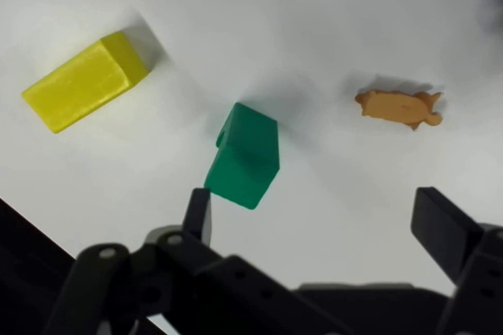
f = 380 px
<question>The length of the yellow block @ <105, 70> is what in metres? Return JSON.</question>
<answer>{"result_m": 0.064}</answer>
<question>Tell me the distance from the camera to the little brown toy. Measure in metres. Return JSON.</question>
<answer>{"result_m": 0.215}</answer>
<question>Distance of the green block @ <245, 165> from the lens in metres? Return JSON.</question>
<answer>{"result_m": 0.186}</answer>
